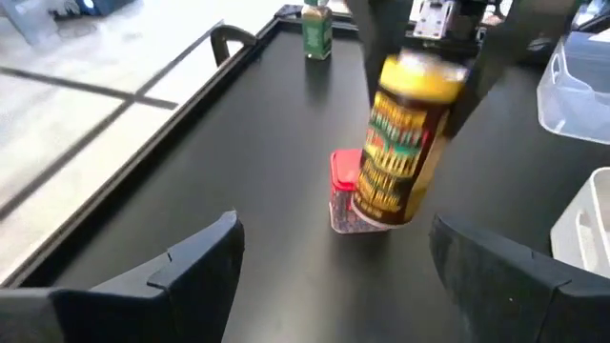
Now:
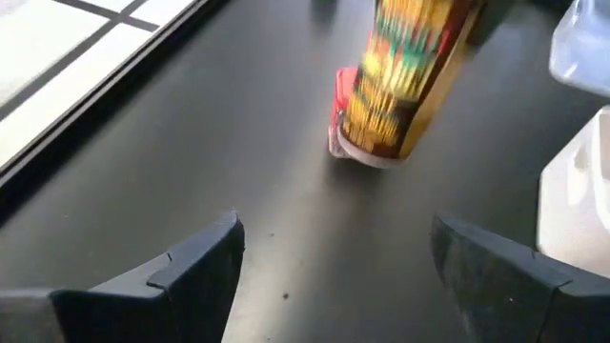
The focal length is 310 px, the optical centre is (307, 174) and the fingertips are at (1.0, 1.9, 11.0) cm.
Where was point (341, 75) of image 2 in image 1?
[335, 158]
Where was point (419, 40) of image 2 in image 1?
[405, 138]
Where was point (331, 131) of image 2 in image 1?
[332, 209]
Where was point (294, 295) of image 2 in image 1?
out of view
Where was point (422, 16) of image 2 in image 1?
[405, 120]
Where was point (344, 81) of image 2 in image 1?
[339, 164]
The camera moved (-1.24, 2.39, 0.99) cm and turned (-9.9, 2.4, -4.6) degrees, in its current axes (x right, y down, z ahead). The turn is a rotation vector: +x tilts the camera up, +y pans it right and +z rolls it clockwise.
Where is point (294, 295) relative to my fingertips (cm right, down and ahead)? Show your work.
In image 1: out of view, so can't triangulate
Depth ≈ 26.3 cm
Right of the camera ≈ -1.2 cm
Down from the camera ≈ 10.4 cm
From the fingertips = (right, down, depth) - fingertips = (-1.2, 10.4, 26.3) - (1.0, 1.9, 11.0) = (-2.2, 8.5, 15.3) cm
Between the fingers? no
